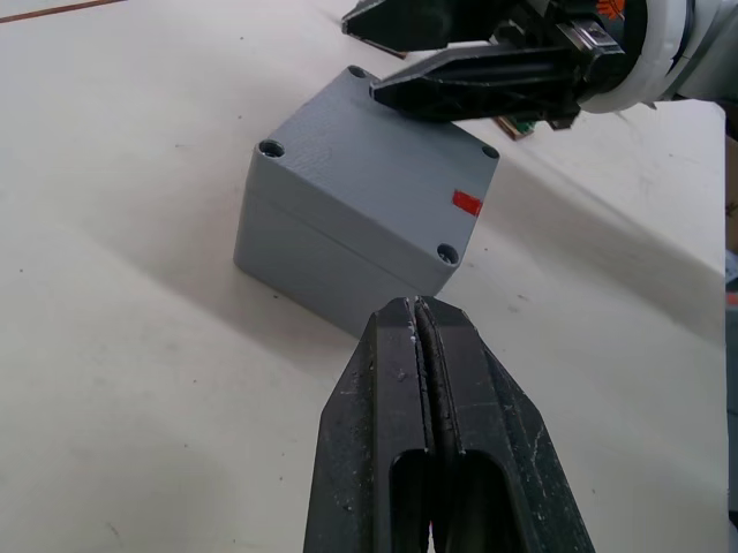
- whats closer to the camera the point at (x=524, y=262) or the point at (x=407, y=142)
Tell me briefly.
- The nearer one is the point at (x=407, y=142).
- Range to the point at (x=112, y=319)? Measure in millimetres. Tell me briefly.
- Looks like 145 millimeters.
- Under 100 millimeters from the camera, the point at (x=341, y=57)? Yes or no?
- No
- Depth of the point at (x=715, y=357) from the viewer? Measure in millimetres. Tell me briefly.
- The depth is 258 millimeters.
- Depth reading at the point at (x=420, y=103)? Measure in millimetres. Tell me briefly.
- It's roughly 166 millimeters from the lens.
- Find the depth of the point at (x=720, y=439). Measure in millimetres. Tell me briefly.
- I'd estimate 220 millimeters.
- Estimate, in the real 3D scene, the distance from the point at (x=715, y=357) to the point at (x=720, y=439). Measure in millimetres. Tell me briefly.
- It's about 57 millimeters.
